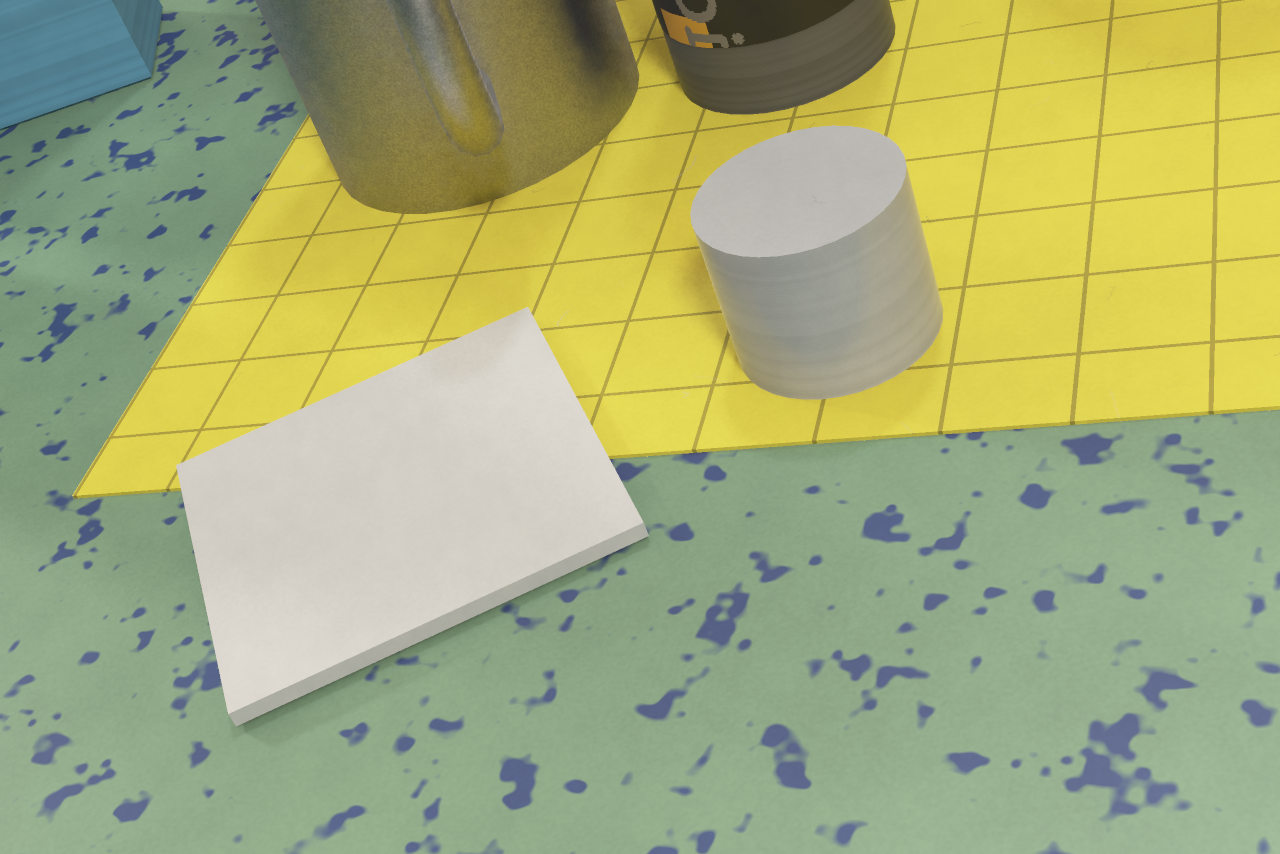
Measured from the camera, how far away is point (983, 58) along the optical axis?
14.44 inches

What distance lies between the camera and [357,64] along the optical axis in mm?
364

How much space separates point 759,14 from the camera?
361mm

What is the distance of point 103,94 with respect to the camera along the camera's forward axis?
0.477 m

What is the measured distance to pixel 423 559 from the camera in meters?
0.299

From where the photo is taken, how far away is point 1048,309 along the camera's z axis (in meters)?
0.305

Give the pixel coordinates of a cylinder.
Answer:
[819,261]

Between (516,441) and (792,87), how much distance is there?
10.0 centimetres

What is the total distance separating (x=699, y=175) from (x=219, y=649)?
129 mm

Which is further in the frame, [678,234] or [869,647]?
[678,234]

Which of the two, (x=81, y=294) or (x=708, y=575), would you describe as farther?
(x=81, y=294)

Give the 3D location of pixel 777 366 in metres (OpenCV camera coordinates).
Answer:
(0.021, -0.009, 0.303)

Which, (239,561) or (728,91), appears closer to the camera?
(239,561)

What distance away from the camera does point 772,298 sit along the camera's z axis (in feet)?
0.963

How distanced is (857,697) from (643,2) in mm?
214

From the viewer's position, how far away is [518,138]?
14.75 inches

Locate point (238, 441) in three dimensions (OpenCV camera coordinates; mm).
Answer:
(-70, 3, 339)

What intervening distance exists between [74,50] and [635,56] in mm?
148
